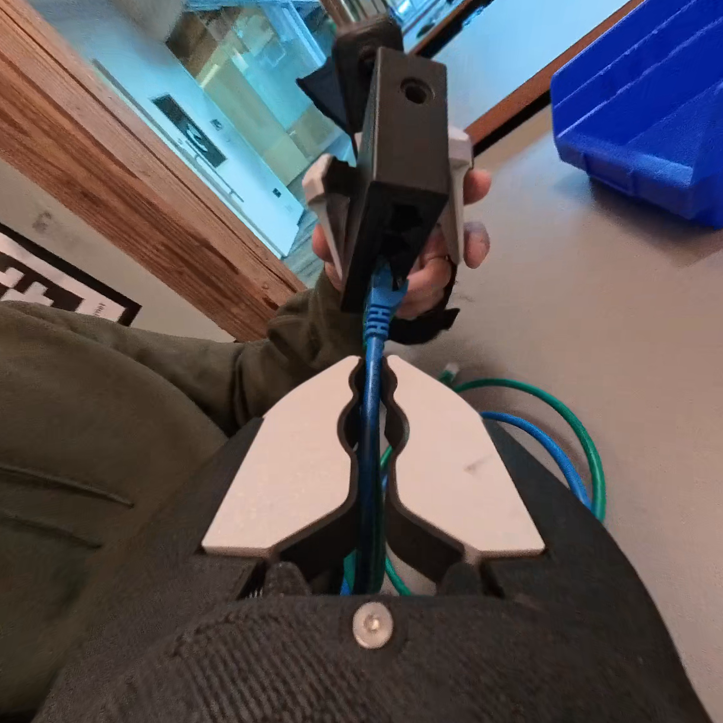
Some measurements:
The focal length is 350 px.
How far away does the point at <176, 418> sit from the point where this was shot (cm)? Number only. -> 34.2
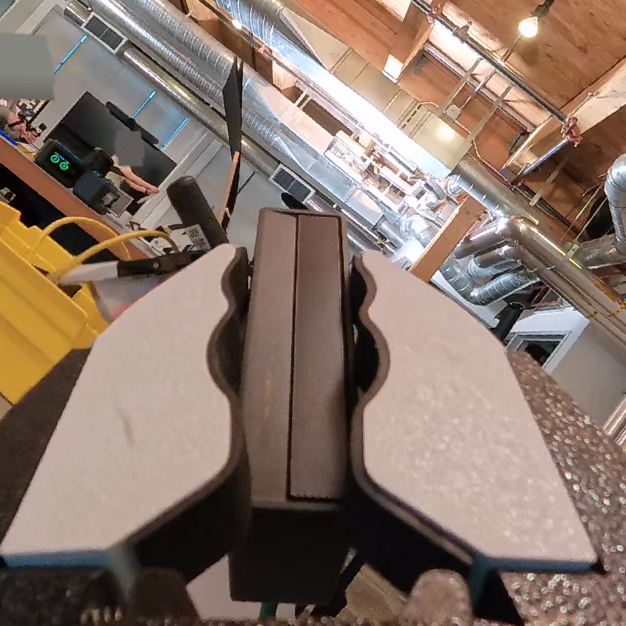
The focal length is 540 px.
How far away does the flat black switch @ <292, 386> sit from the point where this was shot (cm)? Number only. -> 10.6
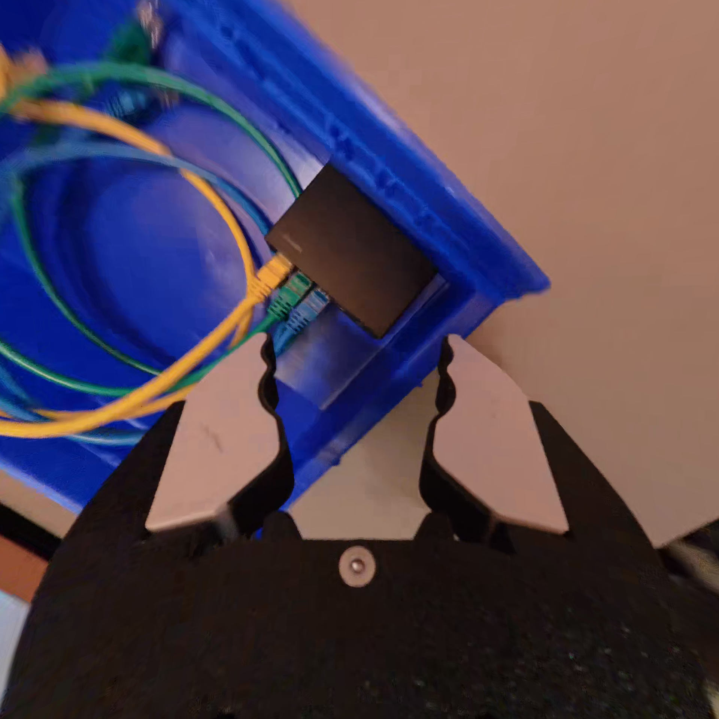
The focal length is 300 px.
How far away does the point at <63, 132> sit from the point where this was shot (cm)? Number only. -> 16.8
